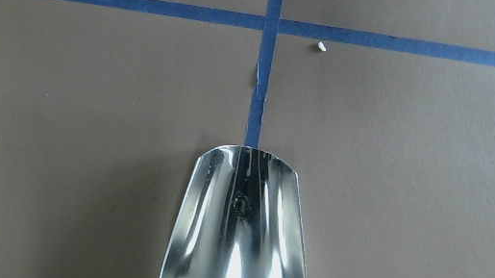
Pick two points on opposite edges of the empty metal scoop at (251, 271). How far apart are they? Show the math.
Physical span ≈ 9.8 cm
Edge pixels: (160, 271), (305, 271)
Span in pixels = 305 - 160 = 145 px
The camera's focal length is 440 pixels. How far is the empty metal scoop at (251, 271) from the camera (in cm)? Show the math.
Distance = focal length · physical span / span in pixels = 440 · 9.8 / 145 = 29.7 cm
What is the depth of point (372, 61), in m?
0.32
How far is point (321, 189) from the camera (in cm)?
32.3
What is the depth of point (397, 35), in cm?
31.5
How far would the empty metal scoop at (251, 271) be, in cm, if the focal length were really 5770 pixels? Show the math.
Distance = focal length · physical span / span in pixels = 5770 · 9.8 / 145 = 390.0 cm
